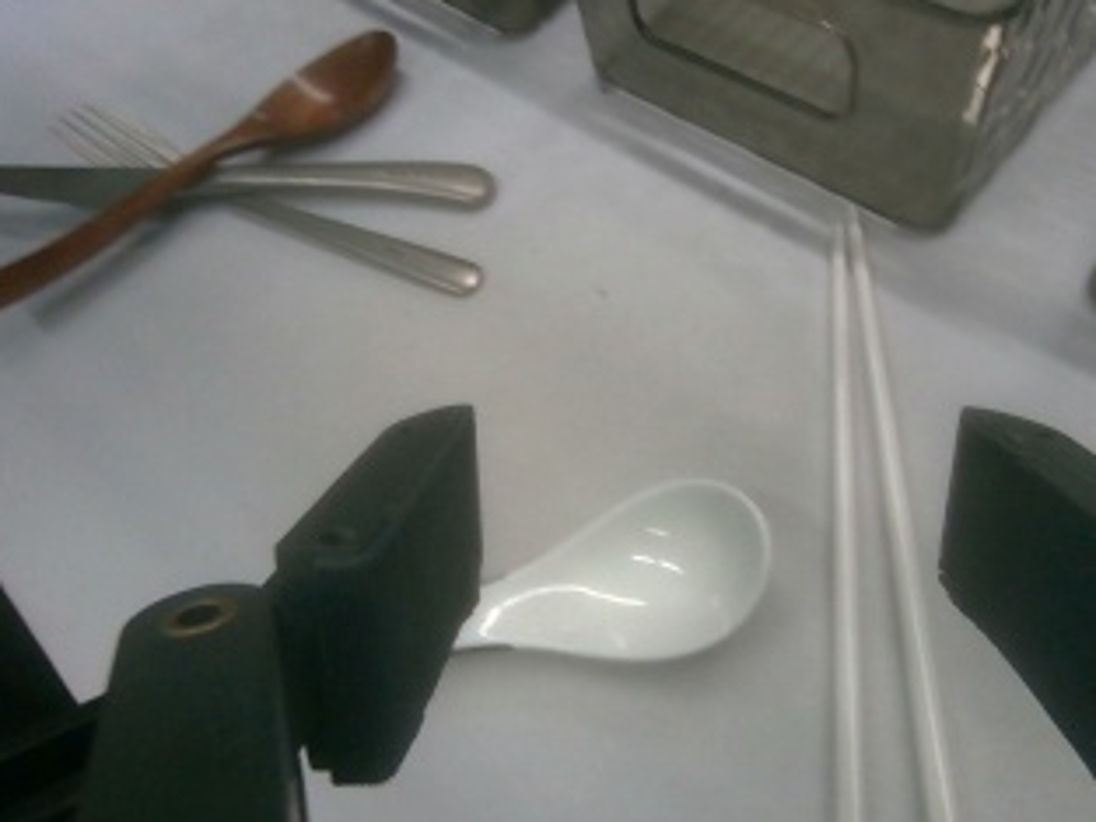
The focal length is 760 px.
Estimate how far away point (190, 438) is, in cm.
24.4
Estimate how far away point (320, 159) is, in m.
0.298
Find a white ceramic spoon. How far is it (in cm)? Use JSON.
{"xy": [639, 575], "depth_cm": 19.0}
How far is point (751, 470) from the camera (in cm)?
21.1
